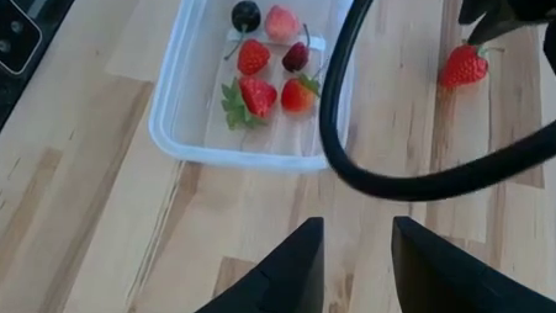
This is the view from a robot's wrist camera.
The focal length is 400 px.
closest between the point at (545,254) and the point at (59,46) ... The point at (545,254).
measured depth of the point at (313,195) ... 284mm.
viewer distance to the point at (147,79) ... 324mm.
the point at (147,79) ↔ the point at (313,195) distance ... 159mm.
